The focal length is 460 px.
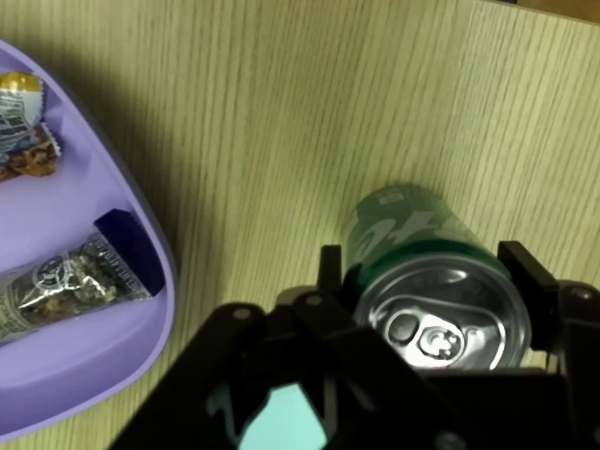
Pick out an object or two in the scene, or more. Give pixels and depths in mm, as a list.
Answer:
- purple tray (26, 212): 241 mm

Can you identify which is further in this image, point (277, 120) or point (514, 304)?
point (277, 120)

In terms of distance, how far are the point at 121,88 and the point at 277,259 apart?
0.364ft

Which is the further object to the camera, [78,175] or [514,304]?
[78,175]

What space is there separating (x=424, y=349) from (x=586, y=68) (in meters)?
0.16

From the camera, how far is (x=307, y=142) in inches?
8.73

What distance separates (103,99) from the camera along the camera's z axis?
0.735 ft

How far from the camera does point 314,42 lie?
20.9cm

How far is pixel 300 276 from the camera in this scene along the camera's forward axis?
9.50 inches

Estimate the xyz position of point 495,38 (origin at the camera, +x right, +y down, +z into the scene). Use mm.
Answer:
(89, -85, 201)

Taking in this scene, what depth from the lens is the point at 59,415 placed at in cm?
23.8

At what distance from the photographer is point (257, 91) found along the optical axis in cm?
21.7

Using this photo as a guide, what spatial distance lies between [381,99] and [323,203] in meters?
0.06

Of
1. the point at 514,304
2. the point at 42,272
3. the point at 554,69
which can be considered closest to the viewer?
the point at 514,304

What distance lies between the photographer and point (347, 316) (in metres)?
0.11

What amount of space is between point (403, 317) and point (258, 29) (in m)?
0.15

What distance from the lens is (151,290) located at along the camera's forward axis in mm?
234

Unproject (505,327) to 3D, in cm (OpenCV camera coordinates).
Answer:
(5.9, 3.0, 12.8)
